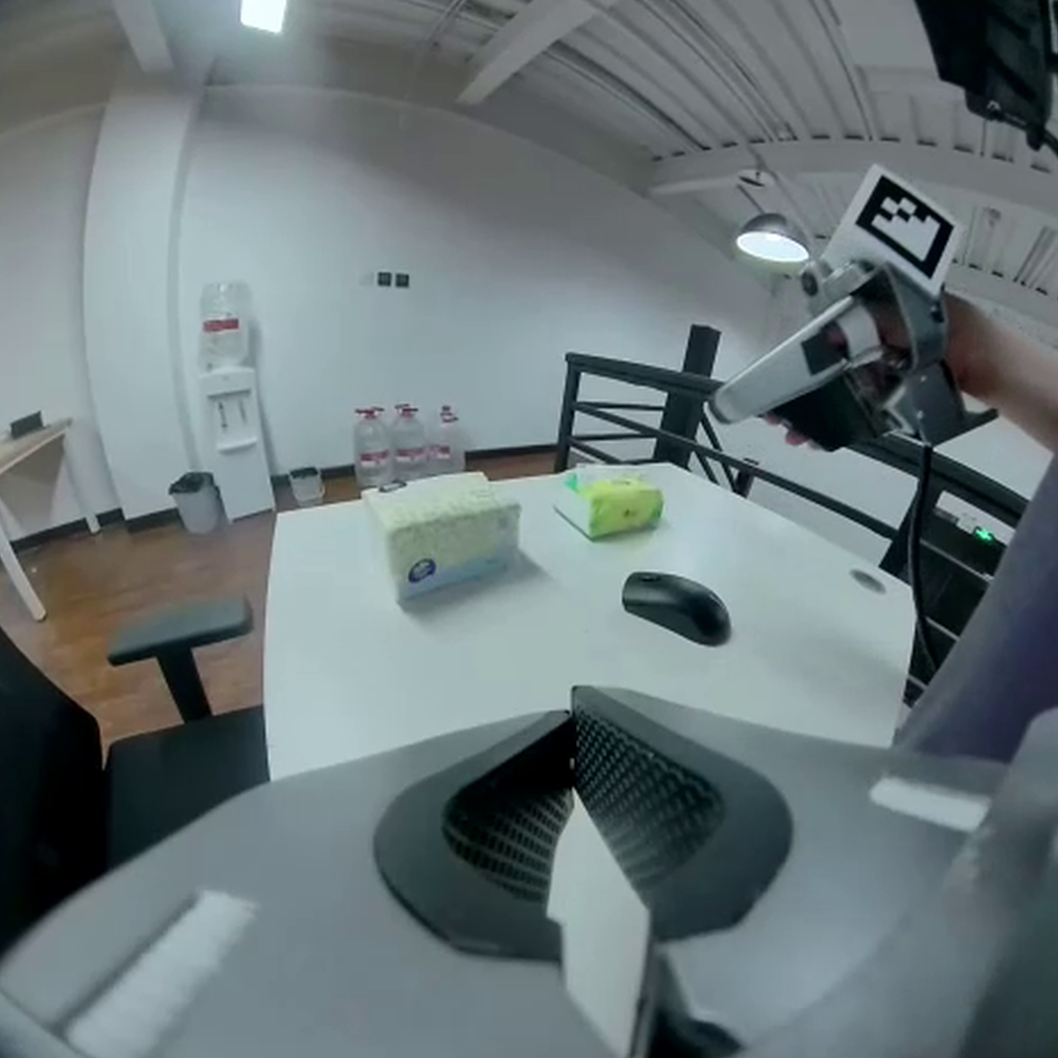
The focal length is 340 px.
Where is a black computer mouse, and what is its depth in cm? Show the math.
Position in the image: (677, 611)
Edge pixels: (625, 581), (730, 628)
Size in the image = √((730 − 625)² + (628 − 581)²) = 115 px
Physical size ≈ 11.2 cm
Depth = focal length × physical size ÷ size in the image = 340 × 11.2 ÷ 115 = 33.1 cm
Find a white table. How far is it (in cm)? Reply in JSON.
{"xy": [484, 650], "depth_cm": 26.6}
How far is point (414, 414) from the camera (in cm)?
213.3
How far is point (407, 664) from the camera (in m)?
0.242
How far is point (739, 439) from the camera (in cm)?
311.4
